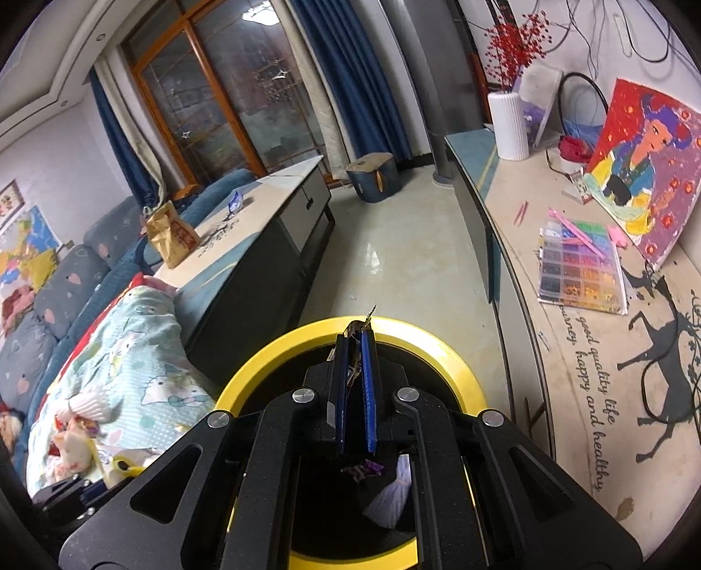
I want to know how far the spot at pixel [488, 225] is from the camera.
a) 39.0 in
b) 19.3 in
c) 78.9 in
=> b
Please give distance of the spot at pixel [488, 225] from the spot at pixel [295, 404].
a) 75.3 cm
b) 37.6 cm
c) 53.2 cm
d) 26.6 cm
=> c
